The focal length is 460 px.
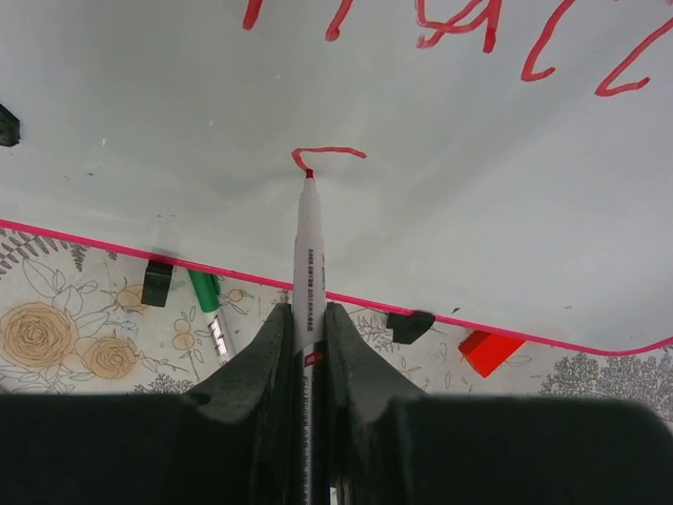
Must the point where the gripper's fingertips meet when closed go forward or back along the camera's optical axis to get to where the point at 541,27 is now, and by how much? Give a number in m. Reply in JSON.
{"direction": "back", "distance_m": 0.018}

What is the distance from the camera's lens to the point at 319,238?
152 millimetres

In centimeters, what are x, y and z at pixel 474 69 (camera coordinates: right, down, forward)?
(4.2, -5.6, 14.2)

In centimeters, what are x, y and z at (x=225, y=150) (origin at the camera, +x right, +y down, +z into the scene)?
(-4.3, -3.9, 17.2)

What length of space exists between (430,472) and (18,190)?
0.729 ft

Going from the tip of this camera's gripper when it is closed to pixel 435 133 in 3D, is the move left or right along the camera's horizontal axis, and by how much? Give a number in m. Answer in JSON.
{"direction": "right", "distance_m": 0.044}

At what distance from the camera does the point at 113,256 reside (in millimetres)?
247

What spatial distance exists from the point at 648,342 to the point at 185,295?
294 millimetres

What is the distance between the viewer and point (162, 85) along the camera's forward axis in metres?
0.148

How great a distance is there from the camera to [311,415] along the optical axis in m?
0.102

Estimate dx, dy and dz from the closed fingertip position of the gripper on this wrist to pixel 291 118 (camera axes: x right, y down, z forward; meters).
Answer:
(-0.007, -0.067, 0.010)

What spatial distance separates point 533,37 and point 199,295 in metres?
0.203

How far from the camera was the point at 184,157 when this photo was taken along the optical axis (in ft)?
0.572

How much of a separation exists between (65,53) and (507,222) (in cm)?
18.0

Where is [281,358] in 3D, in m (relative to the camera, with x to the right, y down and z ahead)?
(-0.012, 0.023, 0.097)

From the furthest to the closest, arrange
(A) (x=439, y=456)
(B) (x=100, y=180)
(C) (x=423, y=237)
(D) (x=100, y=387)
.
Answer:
(D) (x=100, y=387), (C) (x=423, y=237), (B) (x=100, y=180), (A) (x=439, y=456)

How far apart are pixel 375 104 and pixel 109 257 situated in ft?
0.579

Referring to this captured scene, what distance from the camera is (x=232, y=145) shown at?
0.169m

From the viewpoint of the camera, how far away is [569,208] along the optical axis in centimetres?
19.5

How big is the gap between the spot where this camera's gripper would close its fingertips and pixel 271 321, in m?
0.028

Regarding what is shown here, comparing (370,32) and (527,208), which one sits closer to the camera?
(370,32)

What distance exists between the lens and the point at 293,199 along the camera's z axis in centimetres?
19.4

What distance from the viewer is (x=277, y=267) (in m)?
0.239

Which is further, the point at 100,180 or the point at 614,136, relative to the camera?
the point at 100,180

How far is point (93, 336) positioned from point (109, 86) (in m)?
0.162

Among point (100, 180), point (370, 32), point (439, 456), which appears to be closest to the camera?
point (439, 456)
